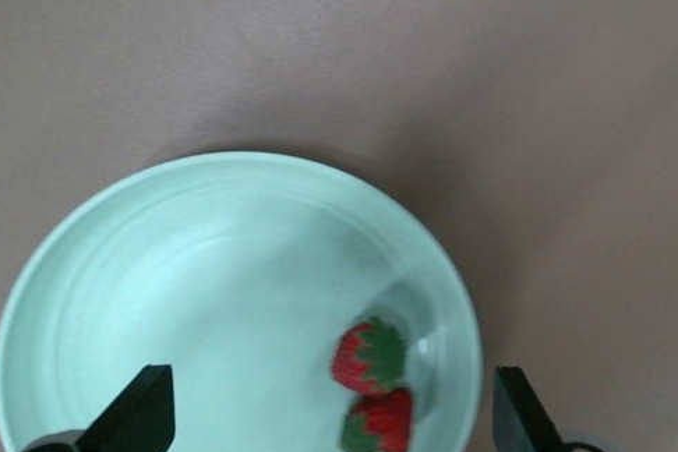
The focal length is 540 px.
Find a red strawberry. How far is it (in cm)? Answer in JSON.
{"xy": [375, 433], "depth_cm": 23.3}
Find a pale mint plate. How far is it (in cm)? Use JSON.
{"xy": [228, 268], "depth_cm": 23.9}
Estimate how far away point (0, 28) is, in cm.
22.1
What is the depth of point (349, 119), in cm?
23.9
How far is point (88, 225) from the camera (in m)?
0.217
